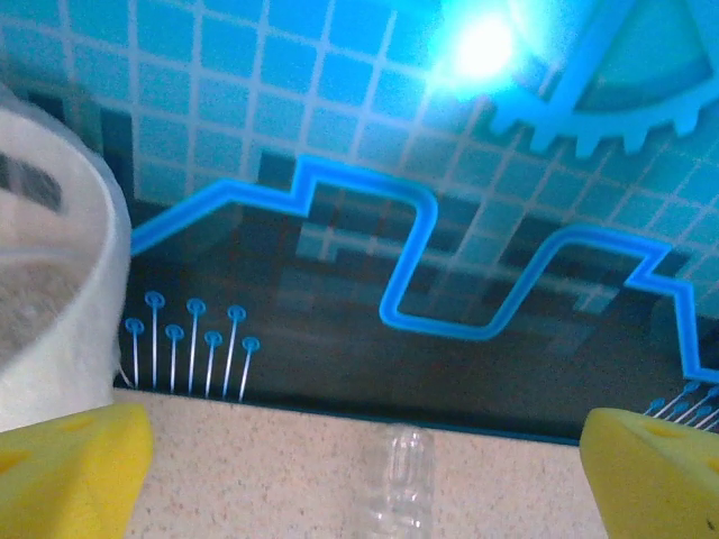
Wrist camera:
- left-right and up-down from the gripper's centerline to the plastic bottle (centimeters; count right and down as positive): [2.8, 28.5]
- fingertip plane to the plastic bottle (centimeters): 18.3
